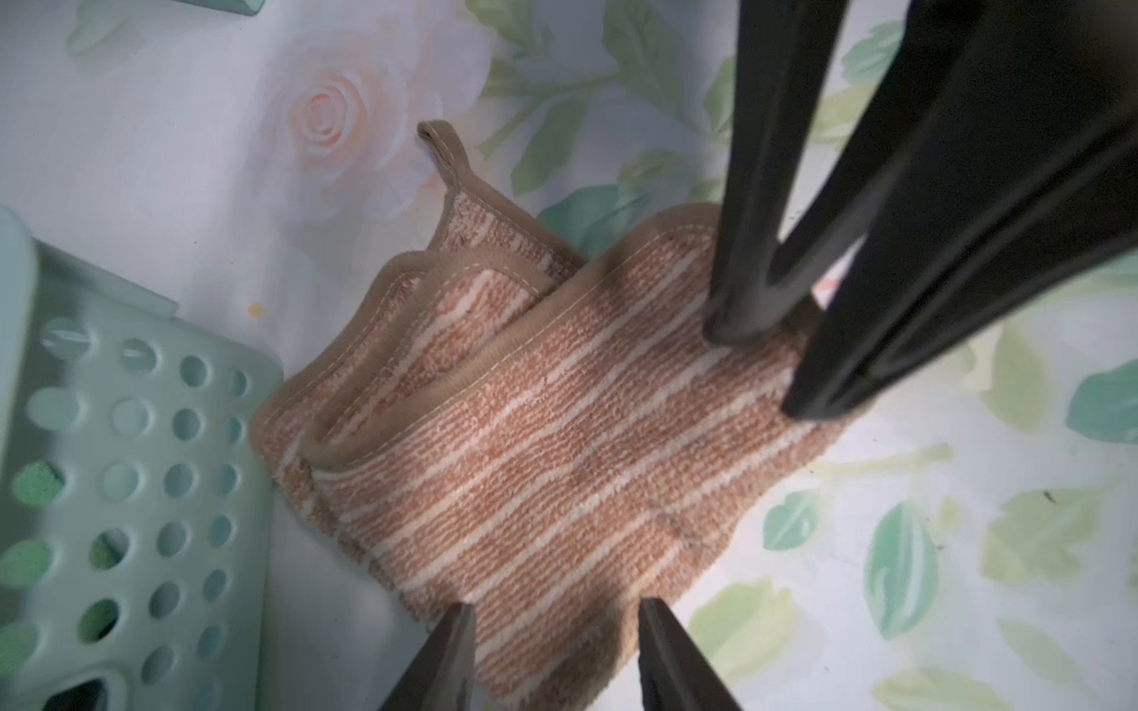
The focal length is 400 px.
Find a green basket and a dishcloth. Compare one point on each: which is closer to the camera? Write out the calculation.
Green basket: pixel (122, 444), depth ≈ 10.0 cm
Dishcloth: pixel (555, 468), depth ≈ 12.1 cm
Depths: 10.0 < 12.1
Answer: green basket
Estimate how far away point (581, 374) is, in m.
0.123
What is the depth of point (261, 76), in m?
0.180
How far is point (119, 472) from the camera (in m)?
0.102
